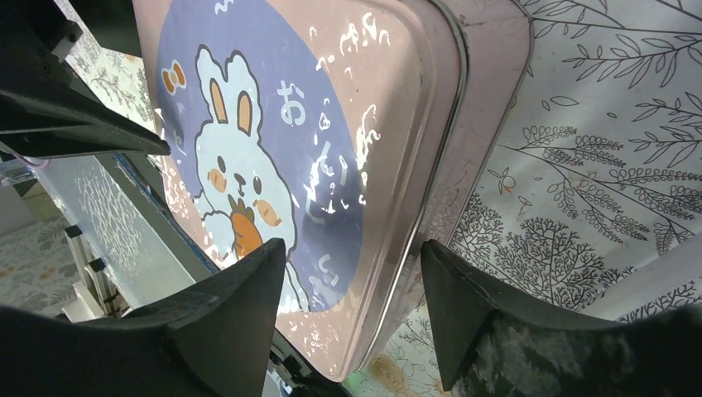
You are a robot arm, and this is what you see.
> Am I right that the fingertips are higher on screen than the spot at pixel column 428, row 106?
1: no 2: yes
1
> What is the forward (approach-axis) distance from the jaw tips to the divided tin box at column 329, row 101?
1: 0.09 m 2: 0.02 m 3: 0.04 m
2
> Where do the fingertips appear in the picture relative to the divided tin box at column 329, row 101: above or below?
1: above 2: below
2
